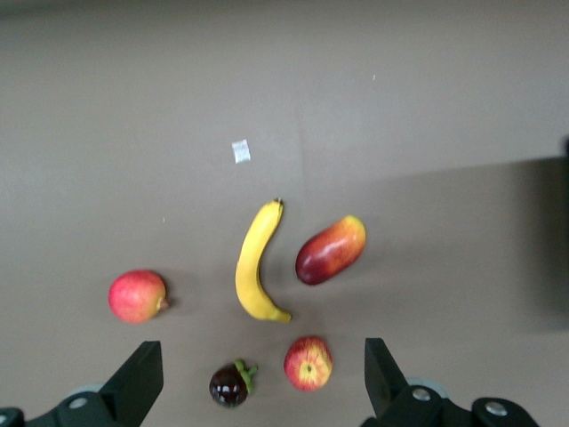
In reality, the apple @ <308, 363> is 7.1 centimetres wide.
The photo places the small pale tag @ <239, 151> at a depth of 52.9 centimetres.
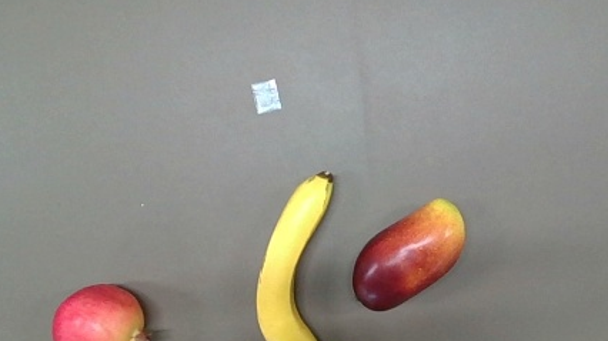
In reality, the oval red-and-yellow fruit @ <410, 254> is 6.2 centimetres wide.
The photo places the plain red round fruit @ <96, 324> at a depth of 48.8 centimetres.
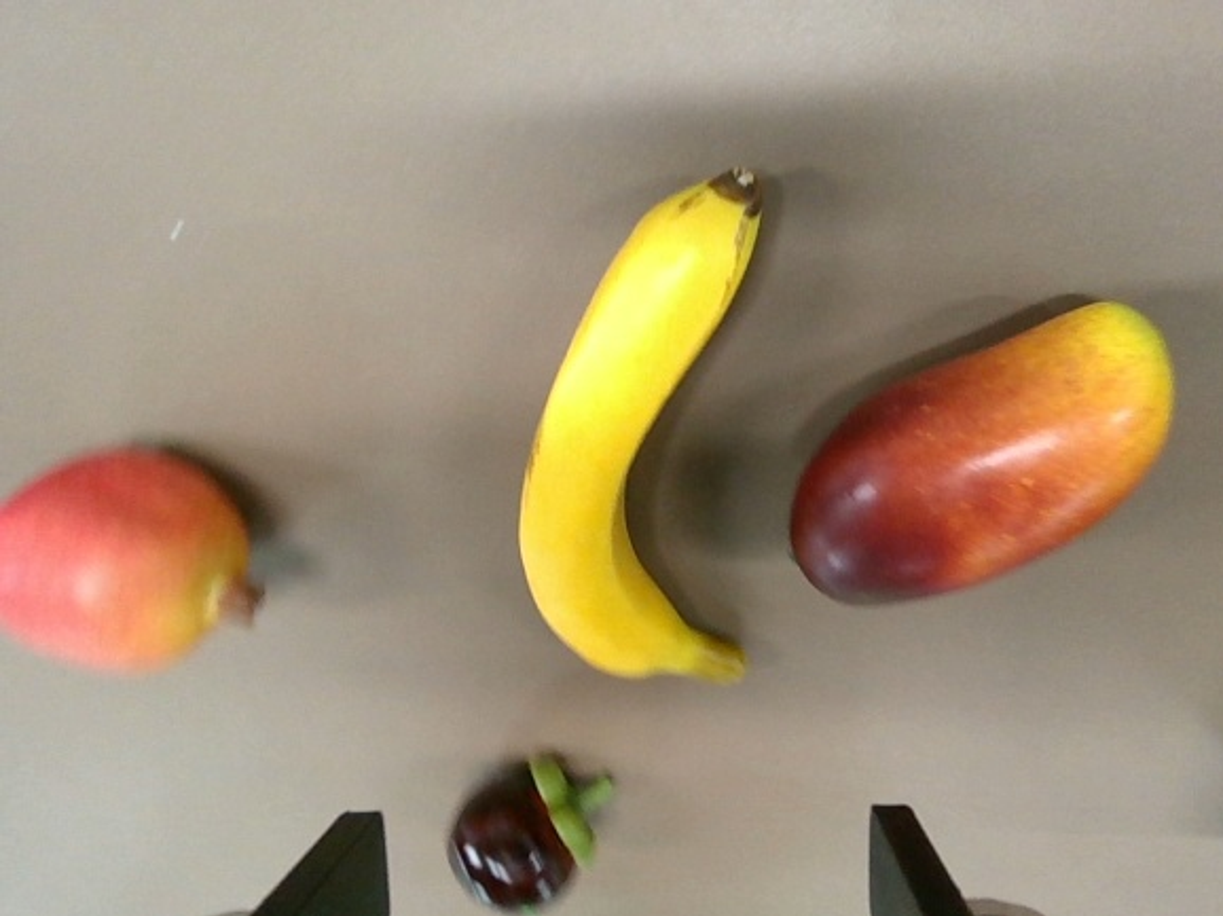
The photo places the round red fruit @ <115, 559> at a depth of 27.0 centimetres.
